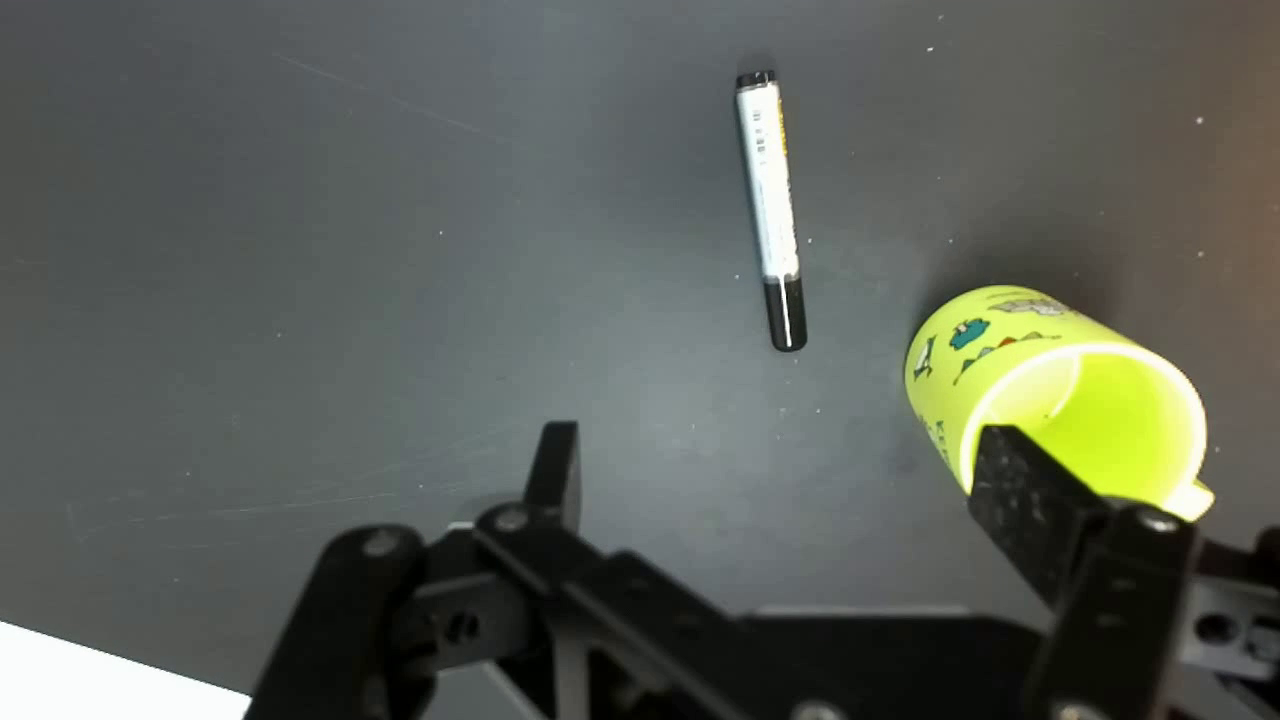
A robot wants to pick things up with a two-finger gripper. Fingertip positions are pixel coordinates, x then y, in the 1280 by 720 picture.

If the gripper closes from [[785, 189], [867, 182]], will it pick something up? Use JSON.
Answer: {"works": false, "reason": "finger_hits_object"}

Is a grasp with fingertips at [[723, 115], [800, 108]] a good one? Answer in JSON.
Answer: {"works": false, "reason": "off_balance"}

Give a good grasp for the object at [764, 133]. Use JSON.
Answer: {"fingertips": [[732, 224], [814, 209]]}

